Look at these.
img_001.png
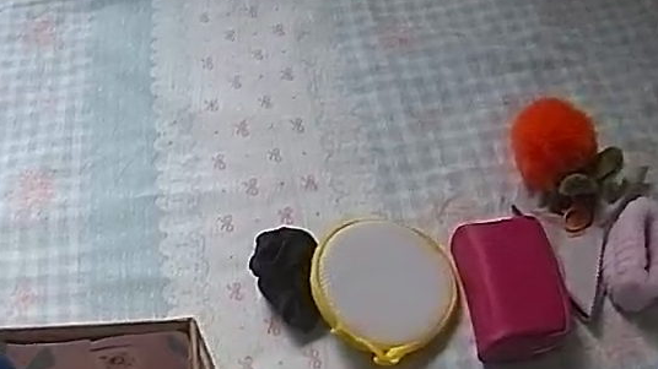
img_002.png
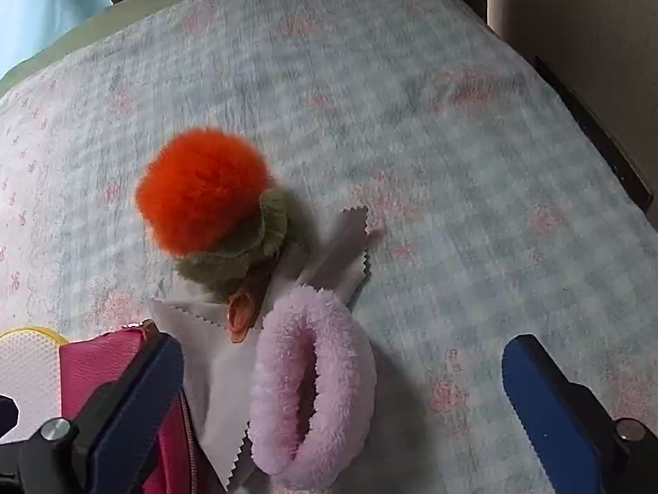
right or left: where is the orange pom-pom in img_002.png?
left
